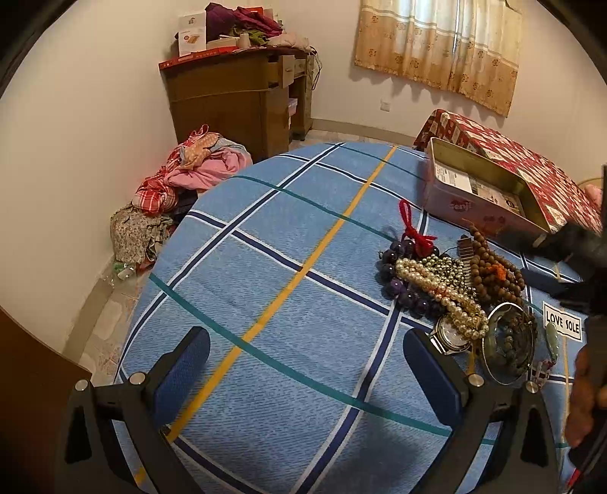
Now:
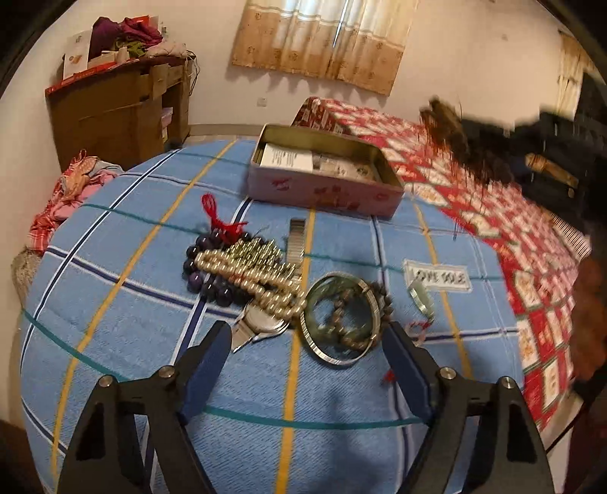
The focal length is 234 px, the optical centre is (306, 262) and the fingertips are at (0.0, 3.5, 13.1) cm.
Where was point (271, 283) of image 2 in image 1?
[463, 303]
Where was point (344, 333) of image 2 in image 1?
[511, 359]
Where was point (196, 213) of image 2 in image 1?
[380, 215]
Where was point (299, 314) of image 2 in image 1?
[482, 336]
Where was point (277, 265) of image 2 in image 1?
[466, 287]
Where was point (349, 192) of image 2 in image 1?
[511, 226]
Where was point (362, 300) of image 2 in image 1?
[525, 332]
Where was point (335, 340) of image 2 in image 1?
[504, 364]
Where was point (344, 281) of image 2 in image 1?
[516, 312]
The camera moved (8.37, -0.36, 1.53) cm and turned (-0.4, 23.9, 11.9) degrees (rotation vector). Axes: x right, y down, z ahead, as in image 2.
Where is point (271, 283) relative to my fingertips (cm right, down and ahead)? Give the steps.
Match in image 1: (463, 303)
Lens distortion: too large to triangulate
Estimated depth: about 17.8 cm
Right of the camera = (x - centre x) * depth / focal length = (271 - 306) * 17.8 / 234 = -2.7 cm
Down from the camera = (y - centre y) * depth / focal length = (283 - 262) * 17.8 / 234 = 1.6 cm
From the fingertips = (right, down, depth) - fingertips = (-2.7, 1.6, 17.8) - (0.0, 3.5, 13.1) = (-2.7, -1.9, 4.7) cm
Would the fingertips close on that exact spot? no
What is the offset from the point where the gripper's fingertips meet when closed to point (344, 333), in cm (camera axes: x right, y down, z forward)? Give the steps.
Match in image 1: (511, 359)
Lens distortion: too large to triangulate
Estimated depth: about 15.9 cm
Right of the camera: about 2.7 cm
Down from the camera: about 5.1 cm
From the fingertips = (right, down, depth) - fingertips = (2.7, 5.1, 15.9) - (0.0, 3.5, 13.1) = (2.7, 1.6, 2.8) cm
Would the fingertips close on that exact spot? no
